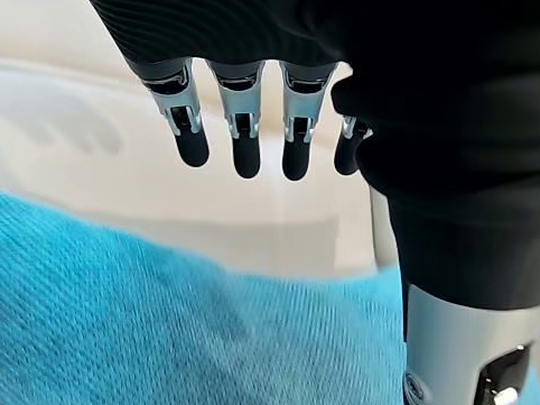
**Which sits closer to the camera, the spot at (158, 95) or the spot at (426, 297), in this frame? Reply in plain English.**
The spot at (426, 297) is closest.

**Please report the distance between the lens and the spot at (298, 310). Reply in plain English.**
Its depth is about 0.17 meters.

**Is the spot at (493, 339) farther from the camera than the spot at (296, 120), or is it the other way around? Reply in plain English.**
The spot at (296, 120) lies farther out.

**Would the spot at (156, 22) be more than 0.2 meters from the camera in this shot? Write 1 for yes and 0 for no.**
0

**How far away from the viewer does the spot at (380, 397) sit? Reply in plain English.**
0.16 meters, roughly.

